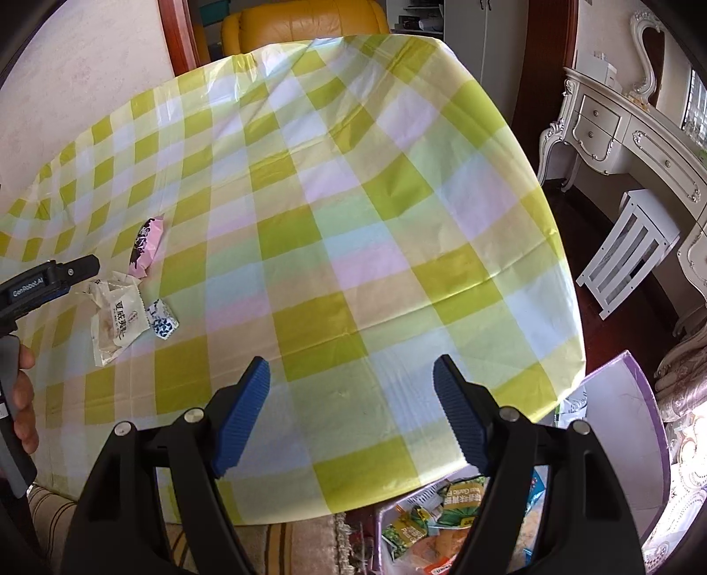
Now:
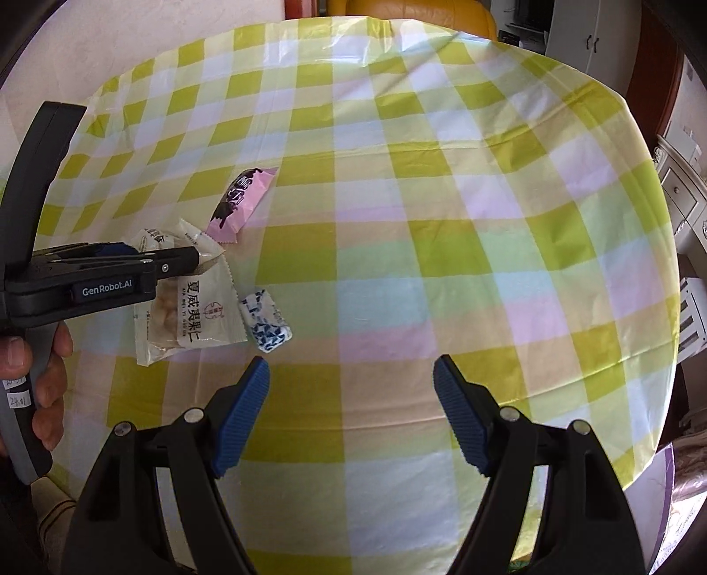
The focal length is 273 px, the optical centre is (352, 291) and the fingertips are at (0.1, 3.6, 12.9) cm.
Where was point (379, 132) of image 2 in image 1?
[244, 158]
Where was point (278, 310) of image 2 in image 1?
[166, 308]
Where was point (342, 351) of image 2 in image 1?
[207, 325]
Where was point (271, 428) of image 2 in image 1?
[171, 388]
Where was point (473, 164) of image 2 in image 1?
[315, 157]
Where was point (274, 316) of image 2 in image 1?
[163, 313]
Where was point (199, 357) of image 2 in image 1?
[131, 354]
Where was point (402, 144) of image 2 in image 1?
[260, 162]
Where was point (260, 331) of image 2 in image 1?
[156, 324]
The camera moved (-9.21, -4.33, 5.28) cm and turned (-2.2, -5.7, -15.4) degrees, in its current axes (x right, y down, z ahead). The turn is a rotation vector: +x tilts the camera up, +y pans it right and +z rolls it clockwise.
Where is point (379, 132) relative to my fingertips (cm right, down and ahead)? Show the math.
In image 1: (244, 158)
Lens distortion: too large to triangulate
Estimated depth ~ 27.1 cm
Right of the camera ~ 3.1 cm
Down from the camera ~ -18.0 cm
From the fingertips = (right, down, depth) - fingertips = (3.1, -18.0, 27.1) - (0.1, 3.6, 12.9) = (3.0, -21.6, 14.2) cm
Between the fingers? no
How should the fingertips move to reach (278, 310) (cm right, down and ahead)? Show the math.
In image 1: (166, 308)
Lens distortion: too large to triangulate
Estimated depth ~ 15.2 cm
Right of the camera = (x - centre x) * depth / focal length = (278 - 352) * 15.2 / 273 = -4.1 cm
Down from the camera = (y - centre y) * depth / focal length = (310 - 291) * 15.2 / 273 = 1.1 cm
From the fingertips = (right, down, depth) - fingertips = (-4.1, 1.1, 15.2) - (0.1, 3.6, 12.9) = (-4.2, -2.5, 2.3) cm
Between the fingers? no
